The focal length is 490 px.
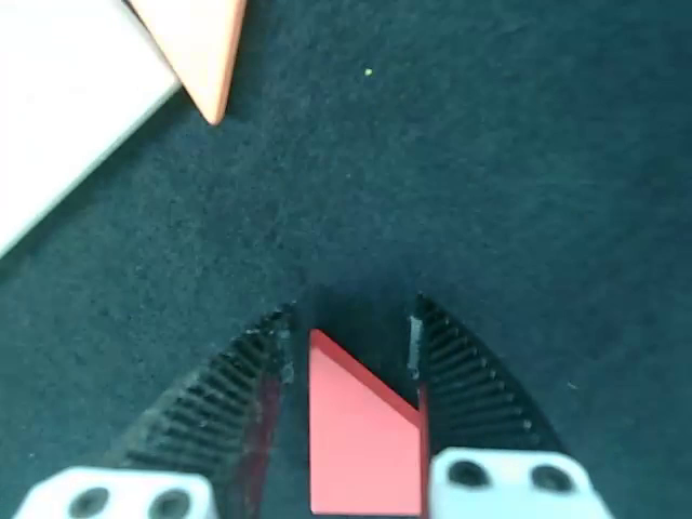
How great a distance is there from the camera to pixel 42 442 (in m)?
0.154

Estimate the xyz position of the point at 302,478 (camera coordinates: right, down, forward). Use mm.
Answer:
(-12, 74, 162)

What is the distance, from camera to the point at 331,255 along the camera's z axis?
125 mm

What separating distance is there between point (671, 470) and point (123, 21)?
0.202 meters

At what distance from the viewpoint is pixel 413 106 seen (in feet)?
0.357

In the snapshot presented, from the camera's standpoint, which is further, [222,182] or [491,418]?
[222,182]

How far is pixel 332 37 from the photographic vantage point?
103mm

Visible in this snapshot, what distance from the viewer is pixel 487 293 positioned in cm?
13.0

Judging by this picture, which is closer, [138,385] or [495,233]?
[495,233]

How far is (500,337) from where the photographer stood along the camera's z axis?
13.7cm

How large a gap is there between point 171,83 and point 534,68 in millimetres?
76

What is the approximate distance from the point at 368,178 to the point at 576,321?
71mm

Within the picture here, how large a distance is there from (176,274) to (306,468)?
7.9 centimetres

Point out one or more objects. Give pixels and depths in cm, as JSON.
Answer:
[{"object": "orange triangle", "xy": [200, 42], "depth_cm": 9.4}]

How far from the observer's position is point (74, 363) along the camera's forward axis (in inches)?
5.51

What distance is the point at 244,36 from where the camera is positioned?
102mm

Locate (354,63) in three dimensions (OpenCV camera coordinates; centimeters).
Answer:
(0.3, -4.0, 10.5)

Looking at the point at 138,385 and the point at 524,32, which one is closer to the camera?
the point at 524,32
